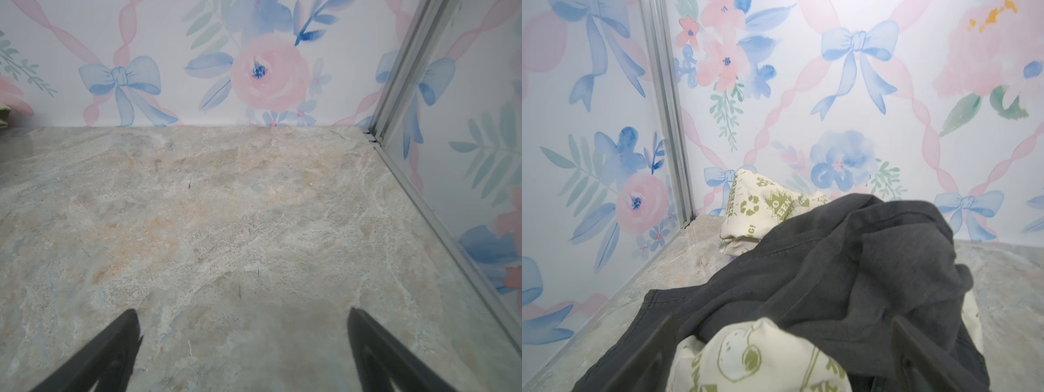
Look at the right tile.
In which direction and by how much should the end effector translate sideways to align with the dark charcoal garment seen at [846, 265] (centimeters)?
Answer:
6.2 centimeters right
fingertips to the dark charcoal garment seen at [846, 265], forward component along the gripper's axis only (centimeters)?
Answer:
9.6 centimeters
